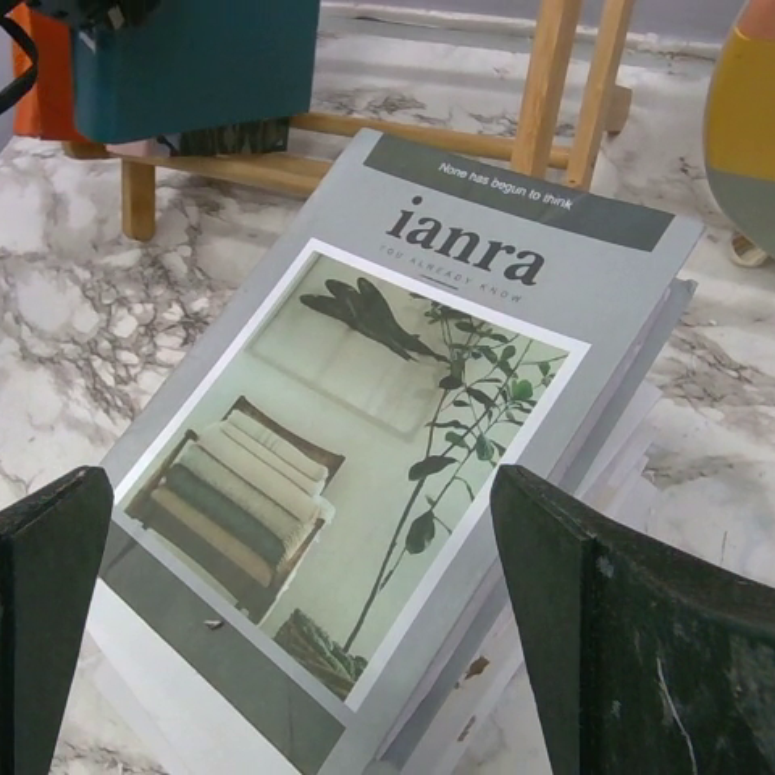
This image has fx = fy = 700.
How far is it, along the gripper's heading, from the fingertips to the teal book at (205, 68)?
Approximately 13.0 inches.
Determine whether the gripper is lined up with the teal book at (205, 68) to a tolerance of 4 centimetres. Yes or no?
No.
